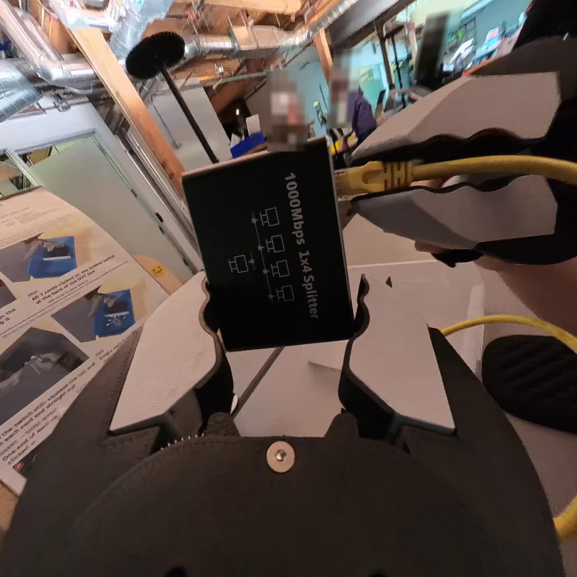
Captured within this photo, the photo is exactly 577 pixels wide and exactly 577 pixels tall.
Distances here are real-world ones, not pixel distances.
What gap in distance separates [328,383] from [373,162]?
1.356 ft

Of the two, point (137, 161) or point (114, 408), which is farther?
point (137, 161)

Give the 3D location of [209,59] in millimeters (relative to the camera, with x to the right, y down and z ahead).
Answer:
(-1492, -4296, 4544)

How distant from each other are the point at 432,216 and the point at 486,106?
48 millimetres

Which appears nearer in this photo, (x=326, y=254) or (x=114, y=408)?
(x=114, y=408)

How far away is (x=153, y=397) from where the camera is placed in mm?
65

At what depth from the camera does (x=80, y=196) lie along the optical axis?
3.253 meters

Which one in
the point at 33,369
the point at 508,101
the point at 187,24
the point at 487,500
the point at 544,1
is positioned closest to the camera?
the point at 487,500

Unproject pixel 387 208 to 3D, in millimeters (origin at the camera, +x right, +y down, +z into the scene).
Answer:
(40, -32, 97)

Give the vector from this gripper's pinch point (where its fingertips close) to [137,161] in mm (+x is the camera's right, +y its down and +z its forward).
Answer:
(-2544, -2131, 3927)

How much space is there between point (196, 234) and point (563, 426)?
1.333 ft

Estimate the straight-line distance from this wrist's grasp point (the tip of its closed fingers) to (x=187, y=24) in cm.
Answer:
519.3

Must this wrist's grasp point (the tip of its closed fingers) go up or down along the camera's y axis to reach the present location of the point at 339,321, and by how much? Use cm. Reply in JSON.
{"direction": "down", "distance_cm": 2.4}

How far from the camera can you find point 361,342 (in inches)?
3.22

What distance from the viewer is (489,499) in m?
0.047

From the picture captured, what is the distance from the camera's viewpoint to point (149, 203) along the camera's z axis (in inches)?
145.87

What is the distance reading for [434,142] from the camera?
9.5 centimetres

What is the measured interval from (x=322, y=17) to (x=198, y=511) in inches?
266.88

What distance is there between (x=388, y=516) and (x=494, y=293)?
545 mm

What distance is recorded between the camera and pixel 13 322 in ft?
1.049

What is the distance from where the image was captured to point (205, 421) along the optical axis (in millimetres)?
72

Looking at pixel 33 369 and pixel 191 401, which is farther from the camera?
pixel 33 369

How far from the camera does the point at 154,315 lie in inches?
3.69

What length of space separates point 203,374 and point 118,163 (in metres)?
4.501

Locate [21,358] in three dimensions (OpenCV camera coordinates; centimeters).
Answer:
(-34.5, 9.0, 31.3)

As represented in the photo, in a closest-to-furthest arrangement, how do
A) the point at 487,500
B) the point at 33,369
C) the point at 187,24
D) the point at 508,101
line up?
the point at 487,500, the point at 508,101, the point at 33,369, the point at 187,24

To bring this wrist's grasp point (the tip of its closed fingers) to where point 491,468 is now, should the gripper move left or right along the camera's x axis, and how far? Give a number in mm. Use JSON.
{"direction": "right", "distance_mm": 44}
